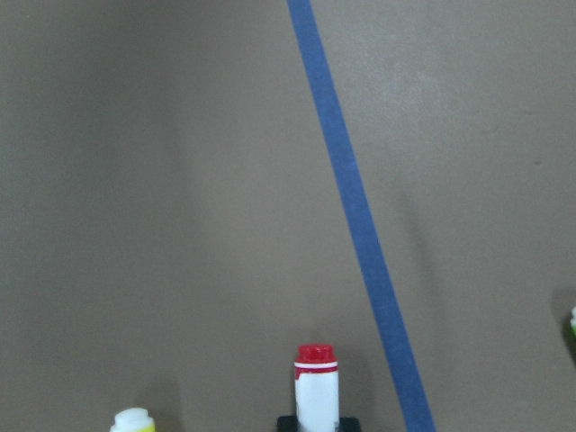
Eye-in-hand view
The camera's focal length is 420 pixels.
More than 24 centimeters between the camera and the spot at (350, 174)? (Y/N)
N
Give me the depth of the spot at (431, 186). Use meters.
About 0.17 meters from the camera.
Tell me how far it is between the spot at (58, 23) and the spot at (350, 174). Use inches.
Around 6 inches, point to point.
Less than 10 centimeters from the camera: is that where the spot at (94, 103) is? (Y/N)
N
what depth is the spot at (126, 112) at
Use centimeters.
Depth: 19 centimeters.
